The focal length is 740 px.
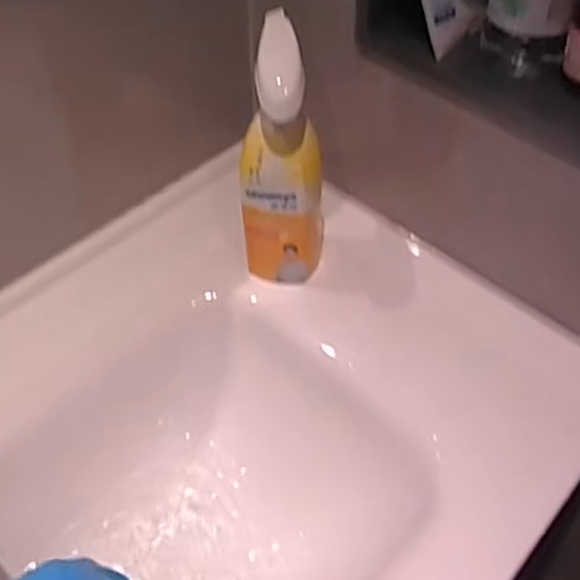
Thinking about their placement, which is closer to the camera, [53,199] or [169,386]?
[169,386]

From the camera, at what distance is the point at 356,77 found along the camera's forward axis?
68.6 centimetres

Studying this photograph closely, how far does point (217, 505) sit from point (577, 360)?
0.347 meters

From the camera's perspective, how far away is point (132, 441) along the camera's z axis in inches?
27.29

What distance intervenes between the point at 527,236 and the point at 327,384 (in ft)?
0.738

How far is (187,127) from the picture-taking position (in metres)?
0.880

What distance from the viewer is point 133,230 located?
750 mm

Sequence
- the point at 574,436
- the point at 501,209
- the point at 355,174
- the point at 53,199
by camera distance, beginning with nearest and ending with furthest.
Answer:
the point at 574,436, the point at 501,209, the point at 355,174, the point at 53,199

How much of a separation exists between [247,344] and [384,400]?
0.464ft

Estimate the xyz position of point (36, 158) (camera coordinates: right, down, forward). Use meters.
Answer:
(-0.307, -0.161, 0.917)

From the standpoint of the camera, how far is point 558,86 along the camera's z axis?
58.4cm

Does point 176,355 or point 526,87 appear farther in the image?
point 176,355

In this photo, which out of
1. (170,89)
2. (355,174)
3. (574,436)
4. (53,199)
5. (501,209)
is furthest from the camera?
(53,199)

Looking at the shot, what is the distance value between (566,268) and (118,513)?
0.454m

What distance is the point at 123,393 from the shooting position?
697 millimetres

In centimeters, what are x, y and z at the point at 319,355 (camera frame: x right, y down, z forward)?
(2.8, 5.9, 67.1)

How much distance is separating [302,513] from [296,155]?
0.309 meters

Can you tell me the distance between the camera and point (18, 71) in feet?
2.732

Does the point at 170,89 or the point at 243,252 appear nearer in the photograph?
the point at 243,252

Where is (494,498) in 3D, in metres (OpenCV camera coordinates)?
(0.158, 0.161, 0.568)

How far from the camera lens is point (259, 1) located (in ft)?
2.293

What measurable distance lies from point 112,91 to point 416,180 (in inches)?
14.62

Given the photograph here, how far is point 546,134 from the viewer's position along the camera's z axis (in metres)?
0.596
